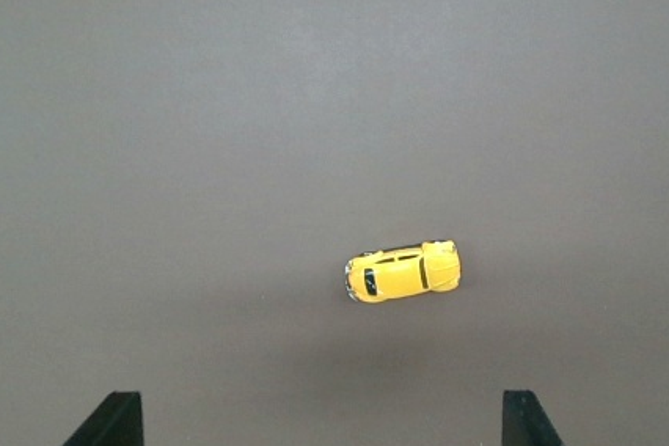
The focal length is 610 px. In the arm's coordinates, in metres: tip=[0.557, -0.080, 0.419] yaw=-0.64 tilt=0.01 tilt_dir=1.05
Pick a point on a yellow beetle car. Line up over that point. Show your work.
Yellow beetle car: pixel (415, 269)
Where the gripper would land: (353, 201)
Error right in the image ≈ 0.055 m
Error up in the image ≈ -0.061 m
Image right, in the arm's axes = (cos(yaw), sin(yaw)) = (cos(-0.64), sin(-0.64)) = (0.802, -0.597)
Image up, in the arm's axes = (-sin(yaw), cos(yaw)) = (0.597, 0.802)
Move = error right × image right + error up × image up = 0.055 × (0.802, -0.597) + (-0.061) × (0.597, 0.802) = (0.008, -0.082) m
Goal = tip + move = (0.557, -0.080) + (0.008, -0.082) = (0.565, -0.162) m
Distance to move = √(0.008² + (-0.082)²) = 0.082 m
Lined up to begin with (within 0.02 m)? 0.082 ≥ 0.02, so no
